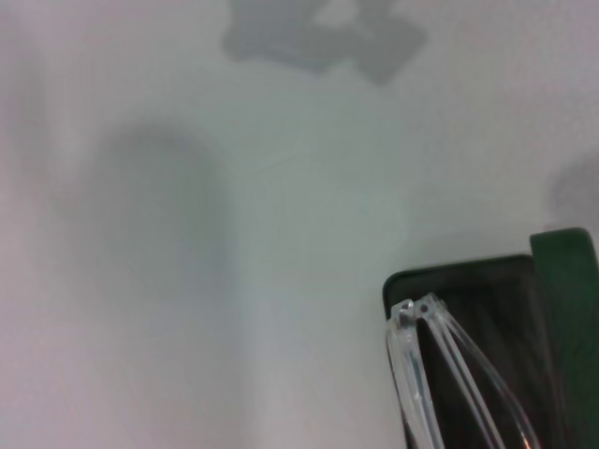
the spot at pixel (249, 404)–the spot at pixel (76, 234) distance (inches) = 4.7
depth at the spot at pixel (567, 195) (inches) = 10.0
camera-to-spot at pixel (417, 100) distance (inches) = 10.7
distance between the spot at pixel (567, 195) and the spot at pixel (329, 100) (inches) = 4.6
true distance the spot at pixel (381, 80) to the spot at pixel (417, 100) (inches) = 0.8
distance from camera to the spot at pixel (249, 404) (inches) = 10.1
